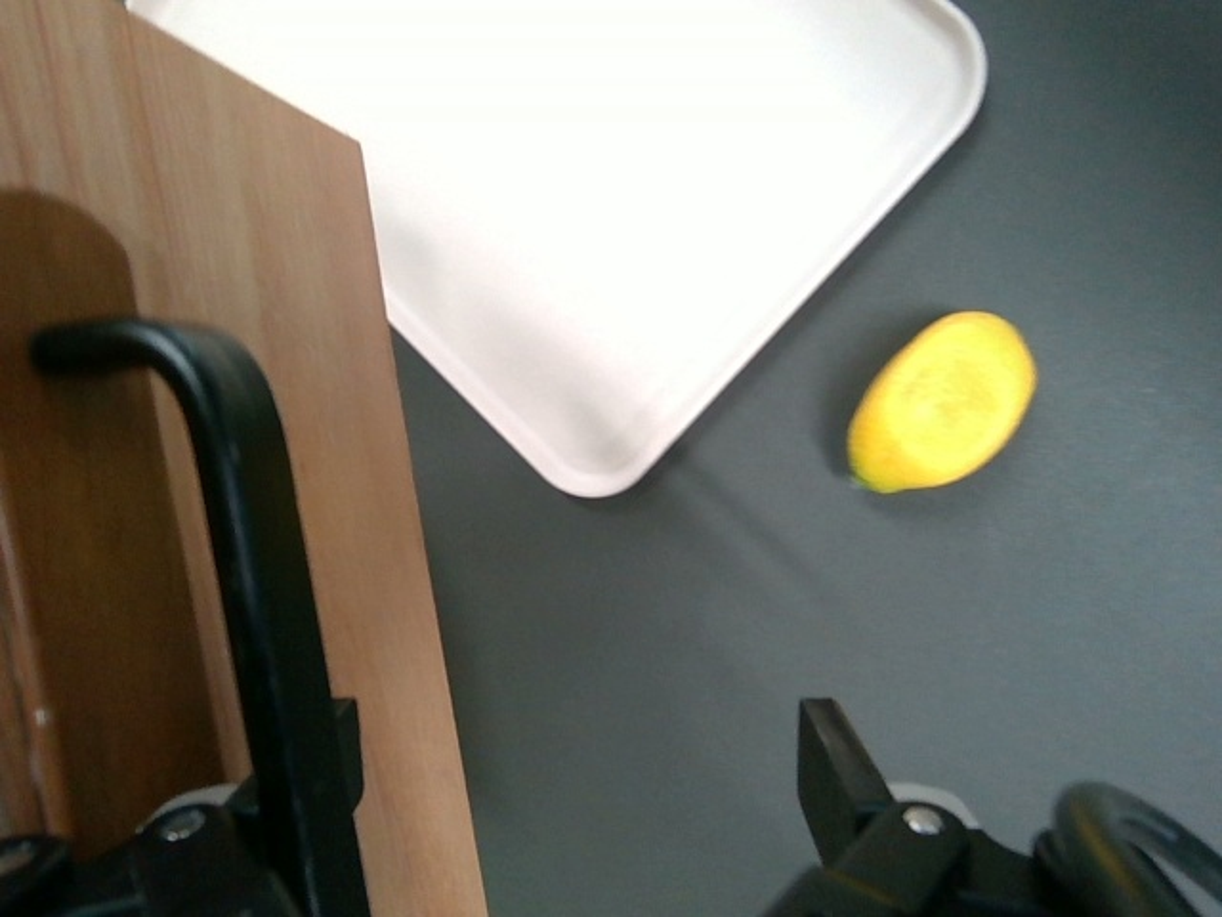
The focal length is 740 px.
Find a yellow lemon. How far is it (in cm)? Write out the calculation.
Position in the image: (944, 405)
Edges: (864, 485), (1017, 332)
Span in pixels = sqrt((1017 - 864)**2 + (485 - 332)**2) = 216 px
Physical span ~ 8.4 cm
Distance from the camera = focal length * physical span / span in pixels = 740 * 8.4 / 216 = 28.8 cm
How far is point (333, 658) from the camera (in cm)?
17.0
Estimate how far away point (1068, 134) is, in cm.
30.2
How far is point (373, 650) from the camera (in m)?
0.19
